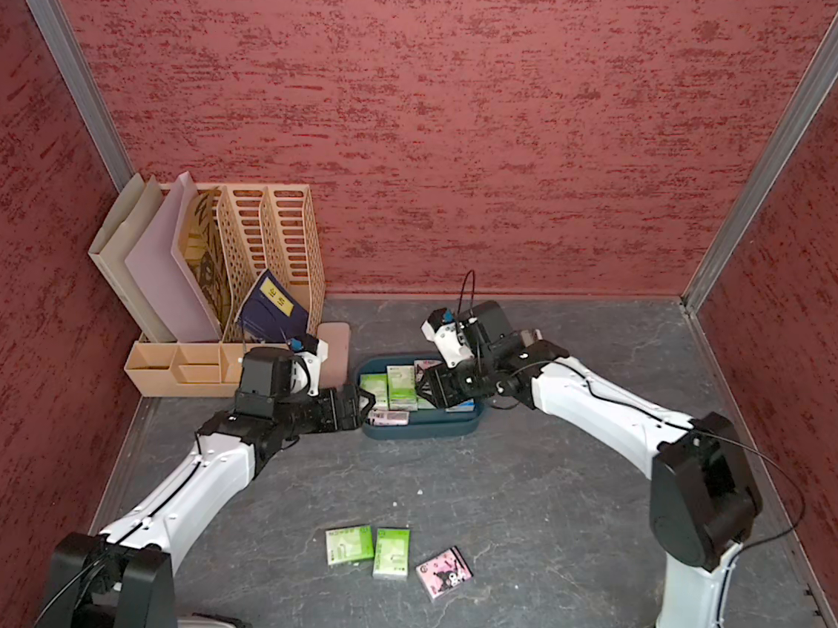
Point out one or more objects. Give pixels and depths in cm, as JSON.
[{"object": "pink tissue pack bottom", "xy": [450, 568], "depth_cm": 82.8}, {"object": "beige folder", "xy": [119, 235], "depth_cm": 90.6}, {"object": "lilac folder", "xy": [153, 261], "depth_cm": 92.0}, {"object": "gold patterned book", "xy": [200, 250], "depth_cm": 101.8}, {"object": "dark blue booklet", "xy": [269, 310], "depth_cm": 106.8}]
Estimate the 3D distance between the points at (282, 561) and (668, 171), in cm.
98.8
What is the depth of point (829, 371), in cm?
87.1
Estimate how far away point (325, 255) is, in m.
1.188
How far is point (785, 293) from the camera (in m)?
0.977
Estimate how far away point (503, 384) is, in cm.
67.2
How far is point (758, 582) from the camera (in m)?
0.847
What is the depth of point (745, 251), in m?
1.097
